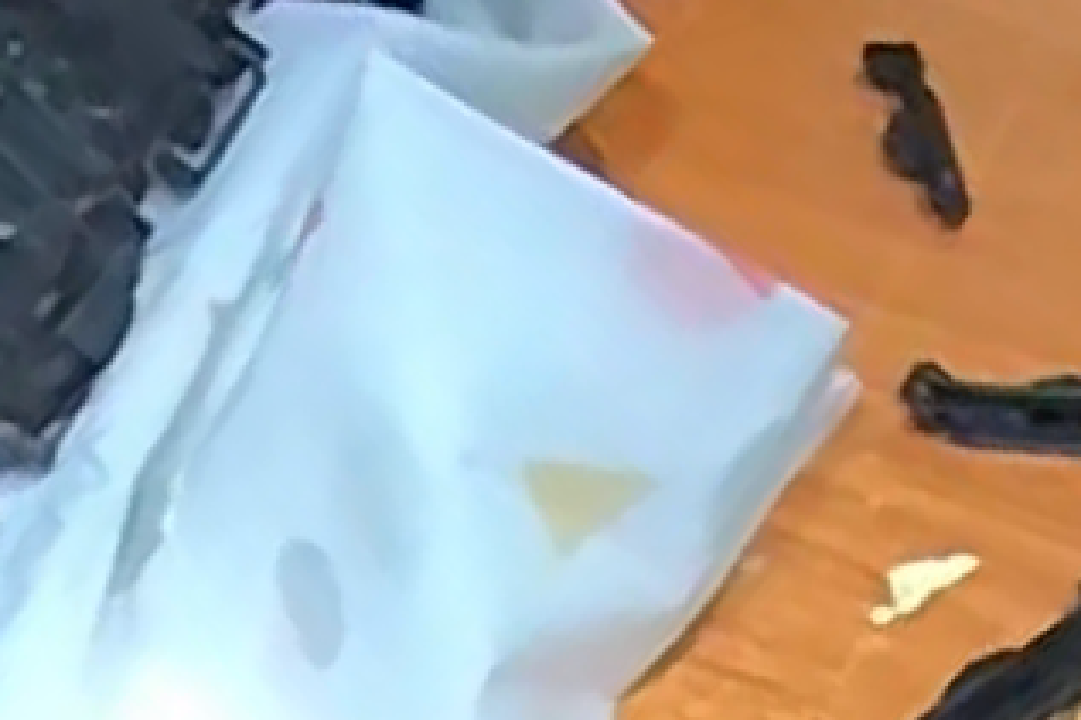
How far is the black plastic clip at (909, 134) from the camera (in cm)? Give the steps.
Endpoints: (886, 39), (945, 228)
True size ≈ 5.7 cm
Size in the image = √((945 - 886)² + (228 - 39)²) = 198 px
Focal length ≈ 2320 px
Distance from the camera = focal length × true size / size in the image = 2320 × 5.7 / 198 = 66.8 cm
